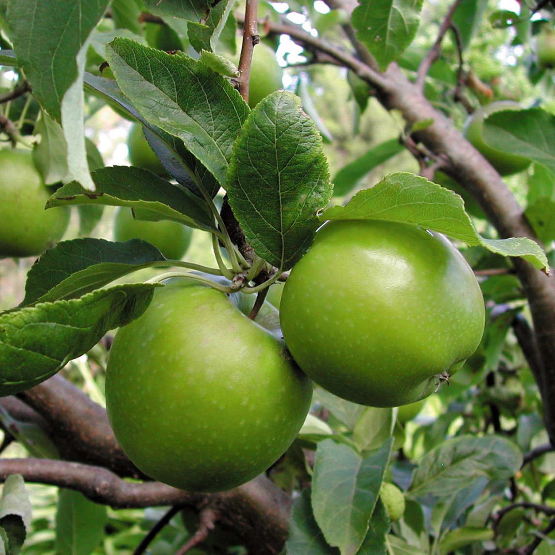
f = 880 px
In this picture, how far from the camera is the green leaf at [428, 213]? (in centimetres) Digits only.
31.1
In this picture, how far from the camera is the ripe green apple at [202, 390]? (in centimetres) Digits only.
32.3
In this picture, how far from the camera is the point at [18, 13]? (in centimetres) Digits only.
29.1
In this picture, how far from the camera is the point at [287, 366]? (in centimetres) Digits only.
34.1
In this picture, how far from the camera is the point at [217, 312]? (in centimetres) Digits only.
33.7
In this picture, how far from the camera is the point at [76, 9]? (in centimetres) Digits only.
29.1
